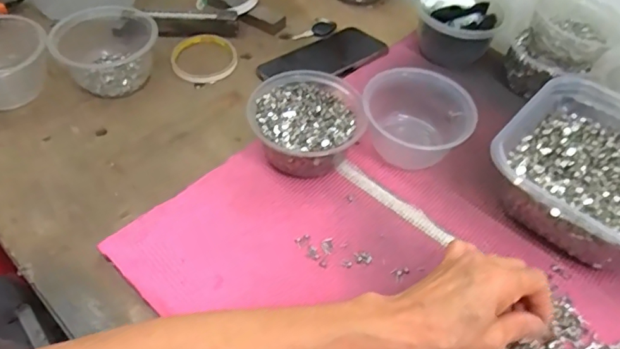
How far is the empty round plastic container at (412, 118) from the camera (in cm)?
52.4
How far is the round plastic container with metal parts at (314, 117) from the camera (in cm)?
51.3
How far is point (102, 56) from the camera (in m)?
0.559
